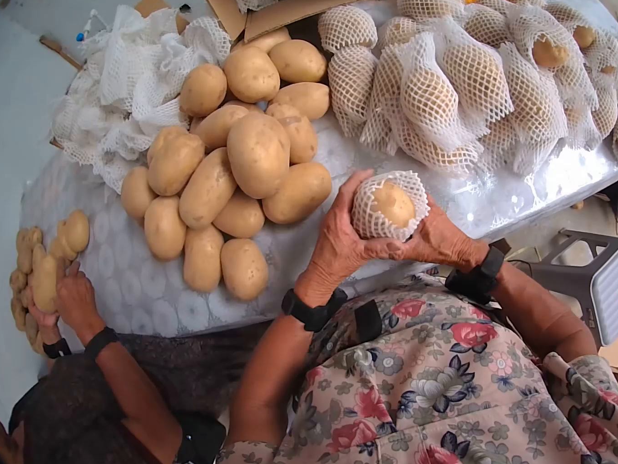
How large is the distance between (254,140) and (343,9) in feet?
0.929

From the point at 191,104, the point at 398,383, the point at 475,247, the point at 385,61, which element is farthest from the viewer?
the point at 191,104

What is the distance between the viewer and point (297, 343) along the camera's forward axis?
31.5 cm

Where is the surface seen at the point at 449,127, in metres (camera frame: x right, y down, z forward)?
(0.169, -0.130, 0.294)

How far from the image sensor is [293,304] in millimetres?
316

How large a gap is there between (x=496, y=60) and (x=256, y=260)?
44.0cm

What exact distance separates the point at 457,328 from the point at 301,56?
0.444 meters

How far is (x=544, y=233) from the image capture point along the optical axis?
35.58 inches

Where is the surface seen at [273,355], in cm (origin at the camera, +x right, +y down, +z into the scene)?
(-4.6, 14.4, 30.7)

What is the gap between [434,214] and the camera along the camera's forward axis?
321 mm

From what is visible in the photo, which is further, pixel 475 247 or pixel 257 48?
pixel 257 48

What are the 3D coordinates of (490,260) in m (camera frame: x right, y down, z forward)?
(0.211, 0.035, 0.277)

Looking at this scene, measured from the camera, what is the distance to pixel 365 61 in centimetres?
36.3

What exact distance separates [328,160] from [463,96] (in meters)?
0.225

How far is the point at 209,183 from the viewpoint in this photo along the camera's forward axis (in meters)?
0.347

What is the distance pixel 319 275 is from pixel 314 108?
251mm

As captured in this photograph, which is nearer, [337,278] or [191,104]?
[337,278]

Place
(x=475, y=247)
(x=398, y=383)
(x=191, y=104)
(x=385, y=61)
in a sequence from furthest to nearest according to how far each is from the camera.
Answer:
(x=191, y=104) → (x=385, y=61) → (x=475, y=247) → (x=398, y=383)

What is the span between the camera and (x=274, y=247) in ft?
1.443

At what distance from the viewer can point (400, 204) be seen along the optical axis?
0.276 m

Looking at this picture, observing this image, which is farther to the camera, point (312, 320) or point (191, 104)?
point (191, 104)

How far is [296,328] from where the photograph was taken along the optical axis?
320mm

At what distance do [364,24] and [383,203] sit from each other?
1.022 feet
